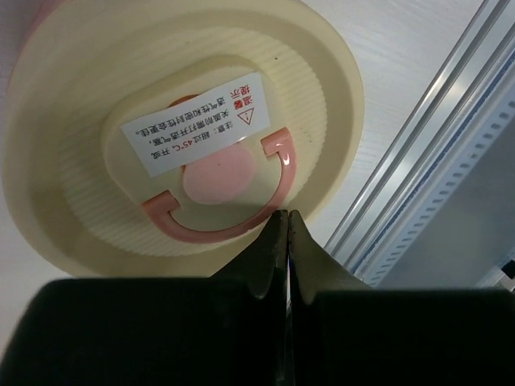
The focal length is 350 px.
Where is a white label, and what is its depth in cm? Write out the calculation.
Position in the image: (177, 136)
Endpoints: (136, 152), (265, 100)
Span in the image = √((265 − 136)² + (152 − 100)²) = 139 px
Real span ≈ 3.9 cm
Depth = focal length × real span ÷ span in the image = 350 × 3.9 ÷ 139 = 9.8 cm
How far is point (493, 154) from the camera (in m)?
0.341
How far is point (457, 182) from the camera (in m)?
0.345
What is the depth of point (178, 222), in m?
0.115
